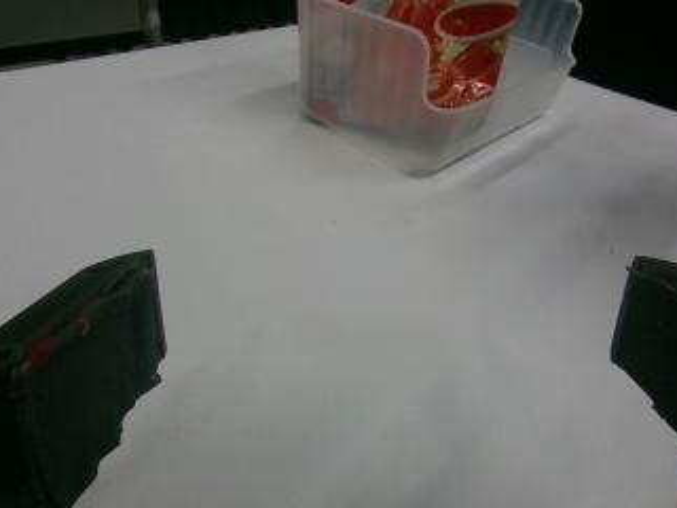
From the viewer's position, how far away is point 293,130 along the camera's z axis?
0.350 m

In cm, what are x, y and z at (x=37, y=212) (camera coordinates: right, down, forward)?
(-16.1, -2.2, 24.7)

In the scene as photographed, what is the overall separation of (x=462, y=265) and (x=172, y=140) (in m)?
0.212

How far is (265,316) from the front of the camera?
0.208 metres

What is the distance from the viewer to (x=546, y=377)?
0.198 meters

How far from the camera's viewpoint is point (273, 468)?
0.516 feet

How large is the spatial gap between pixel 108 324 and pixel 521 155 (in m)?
0.348

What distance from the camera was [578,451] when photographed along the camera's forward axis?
0.173m

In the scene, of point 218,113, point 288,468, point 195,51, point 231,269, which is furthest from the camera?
point 195,51

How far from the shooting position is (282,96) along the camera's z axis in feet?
1.301

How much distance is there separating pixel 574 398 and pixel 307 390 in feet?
0.367

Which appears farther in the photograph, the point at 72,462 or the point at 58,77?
the point at 58,77

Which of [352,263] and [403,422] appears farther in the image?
[352,263]

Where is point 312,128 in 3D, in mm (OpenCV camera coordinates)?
(-20, -97, 355)

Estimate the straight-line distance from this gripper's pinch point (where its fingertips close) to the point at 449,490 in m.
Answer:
0.090

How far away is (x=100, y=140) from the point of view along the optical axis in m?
0.310

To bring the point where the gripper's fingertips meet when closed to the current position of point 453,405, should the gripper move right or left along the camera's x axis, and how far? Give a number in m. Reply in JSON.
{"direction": "right", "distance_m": 0.035}

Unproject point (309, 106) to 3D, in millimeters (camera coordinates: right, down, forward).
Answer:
(-22, -113, 353)

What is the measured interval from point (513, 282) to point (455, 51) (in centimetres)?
16.0

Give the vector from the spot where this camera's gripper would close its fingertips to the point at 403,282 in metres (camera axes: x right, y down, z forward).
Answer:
(0.022, 0.007, 0.121)

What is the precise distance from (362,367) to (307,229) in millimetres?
94

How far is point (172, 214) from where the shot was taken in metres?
0.257

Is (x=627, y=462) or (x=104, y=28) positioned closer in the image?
(x=627, y=462)

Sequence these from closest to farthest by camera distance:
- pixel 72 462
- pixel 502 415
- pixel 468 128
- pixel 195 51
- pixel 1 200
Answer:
pixel 72 462 → pixel 502 415 → pixel 1 200 → pixel 468 128 → pixel 195 51

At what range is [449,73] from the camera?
0.308 meters

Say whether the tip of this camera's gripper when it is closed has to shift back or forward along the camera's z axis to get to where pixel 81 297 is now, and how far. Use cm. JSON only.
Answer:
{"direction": "back", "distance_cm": 4.3}

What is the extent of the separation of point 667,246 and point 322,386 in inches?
9.57
